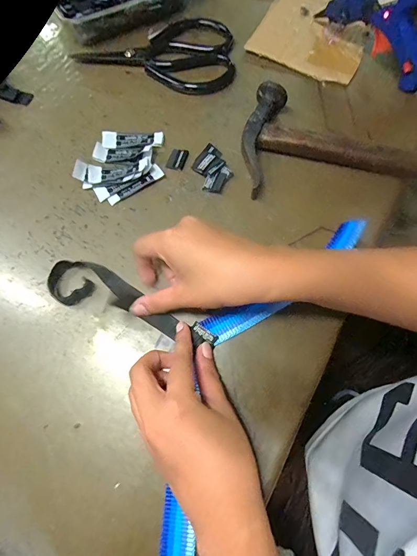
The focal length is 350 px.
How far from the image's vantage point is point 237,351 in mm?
300

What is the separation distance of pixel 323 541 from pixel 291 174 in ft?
1.10

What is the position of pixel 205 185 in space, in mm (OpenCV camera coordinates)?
(-3, -94, 350)

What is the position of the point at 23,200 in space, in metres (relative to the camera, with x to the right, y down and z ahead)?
(-0.187, -0.078, 0.349)

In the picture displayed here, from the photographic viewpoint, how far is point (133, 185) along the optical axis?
1.144 feet

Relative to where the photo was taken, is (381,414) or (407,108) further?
(407,108)

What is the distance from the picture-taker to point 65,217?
0.34m

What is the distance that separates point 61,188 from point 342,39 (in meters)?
0.36

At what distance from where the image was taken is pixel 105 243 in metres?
0.33

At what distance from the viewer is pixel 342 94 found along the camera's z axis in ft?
1.27

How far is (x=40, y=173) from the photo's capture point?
14.13 inches

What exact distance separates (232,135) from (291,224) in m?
0.12

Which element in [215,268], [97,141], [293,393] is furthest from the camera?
[97,141]

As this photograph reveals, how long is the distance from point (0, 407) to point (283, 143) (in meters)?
0.35

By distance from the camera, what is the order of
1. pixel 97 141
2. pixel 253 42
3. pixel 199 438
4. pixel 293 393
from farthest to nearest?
pixel 253 42, pixel 97 141, pixel 293 393, pixel 199 438

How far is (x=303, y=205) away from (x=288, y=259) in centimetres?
11.4

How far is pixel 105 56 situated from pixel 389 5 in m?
0.30

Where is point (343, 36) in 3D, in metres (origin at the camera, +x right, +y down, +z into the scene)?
(0.159, -0.283, 0.405)

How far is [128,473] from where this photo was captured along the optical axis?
26.9cm

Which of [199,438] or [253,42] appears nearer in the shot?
[199,438]

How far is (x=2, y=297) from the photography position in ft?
1.03

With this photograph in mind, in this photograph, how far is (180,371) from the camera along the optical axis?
0.25 m

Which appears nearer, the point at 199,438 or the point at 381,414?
the point at 199,438
